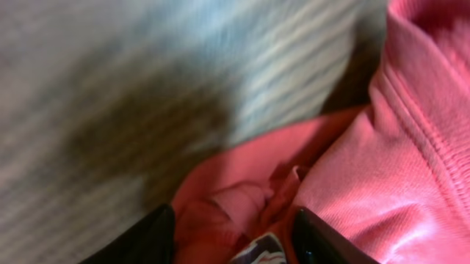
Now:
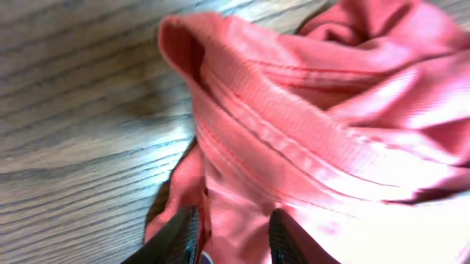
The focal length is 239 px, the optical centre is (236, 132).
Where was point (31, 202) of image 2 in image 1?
out of view
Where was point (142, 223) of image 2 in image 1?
out of view
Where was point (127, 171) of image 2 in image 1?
out of view
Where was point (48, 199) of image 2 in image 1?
out of view
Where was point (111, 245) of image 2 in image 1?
out of view
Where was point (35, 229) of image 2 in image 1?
out of view
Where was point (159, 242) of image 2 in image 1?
on the gripper
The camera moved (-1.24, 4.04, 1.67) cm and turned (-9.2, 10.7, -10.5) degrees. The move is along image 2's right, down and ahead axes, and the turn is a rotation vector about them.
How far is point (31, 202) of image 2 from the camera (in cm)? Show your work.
In image 1: out of view, so can't triangulate
Estimated depth ≈ 11.2 cm
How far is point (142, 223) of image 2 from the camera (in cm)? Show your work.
In image 1: out of view, so can't triangulate
Estimated depth ≈ 13.5 cm
